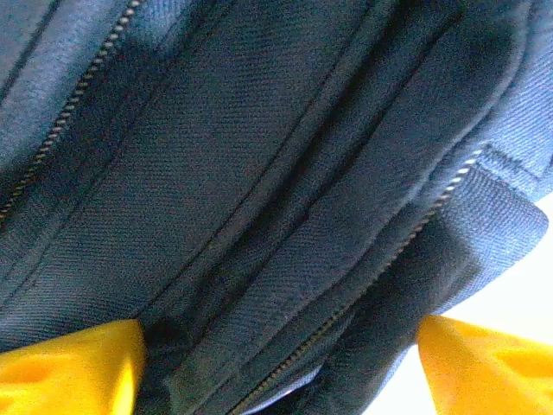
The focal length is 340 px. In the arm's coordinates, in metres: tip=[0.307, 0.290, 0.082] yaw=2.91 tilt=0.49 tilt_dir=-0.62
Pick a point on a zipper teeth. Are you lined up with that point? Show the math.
Zipper teeth: at (285, 365)
Where the gripper would land: (281, 335)
Gap right in the picture ≈ 0.003 m
Gap up in the picture ≈ -0.007 m
Picture right, in the arm's axes = (cos(yaw), sin(yaw)) = (cos(2.91), sin(2.91)) = (-0.973, 0.230)
Picture up, in the arm's axes = (-sin(yaw), cos(yaw)) = (-0.230, -0.973)
Move = gap right × picture right + gap up × picture up = 0.003 × (-0.973, 0.230) + (-0.007) × (-0.230, -0.973) = (-0.001, 0.008) m
New position = tip + move = (0.307, 0.290) + (-0.001, 0.008) = (0.306, 0.298) m
Distance to move = √((-0.001)² + 0.008²) = 0.008 m
Lined up (within 0.02 m)? 0.008 < 0.02, so yes
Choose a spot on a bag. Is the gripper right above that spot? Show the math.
Bag: at (275, 181)
Where the gripper would land: (281, 335)
Gap right in the picture ≈ -0.002 m
Gap up in the picture ≈ 0.043 m
Picture right, in the arm's axes = (cos(yaw), sin(yaw)) = (cos(2.91), sin(2.91)) = (-0.973, 0.230)
Picture up, in the arm's axes = (-sin(yaw), cos(yaw)) = (-0.230, -0.973)
Move = gap right × picture right + gap up × picture up = -0.002 × (-0.973, 0.230) + 0.043 × (-0.230, -0.973) = (-0.008, -0.042) m
New position = tip + move = (0.307, 0.290) + (-0.008, -0.042) = (0.299, 0.248) m
Distance to move = √((-0.008)² + (-0.042)²) = 0.043 m
Lined up (within 0.02 m)? 0.043 ≥ 0.02, so no
